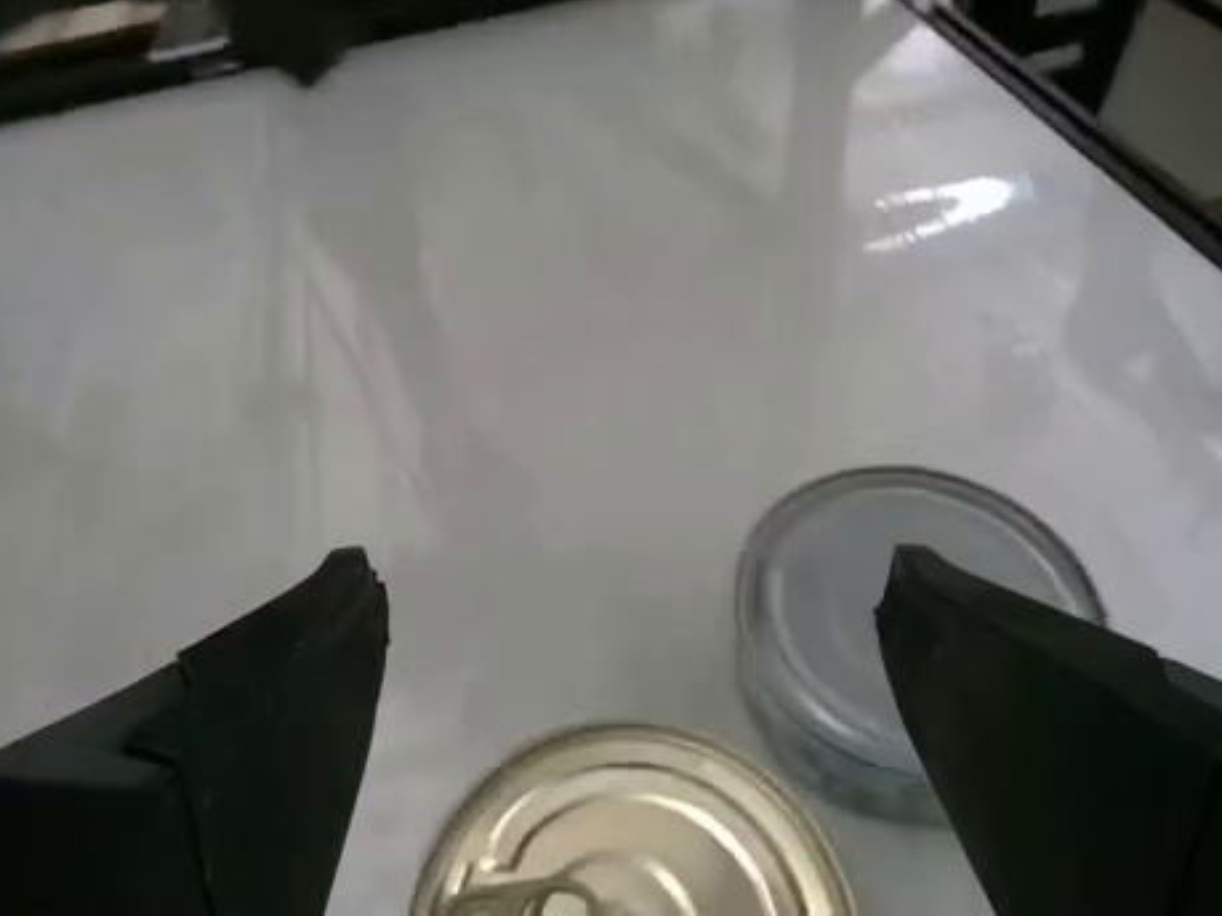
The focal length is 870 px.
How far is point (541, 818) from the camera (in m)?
0.178
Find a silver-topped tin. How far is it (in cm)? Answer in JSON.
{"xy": [831, 581], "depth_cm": 21.6}
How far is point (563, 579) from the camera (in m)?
0.268
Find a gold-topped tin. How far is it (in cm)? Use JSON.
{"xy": [624, 824], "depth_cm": 17.5}
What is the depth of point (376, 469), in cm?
30.8
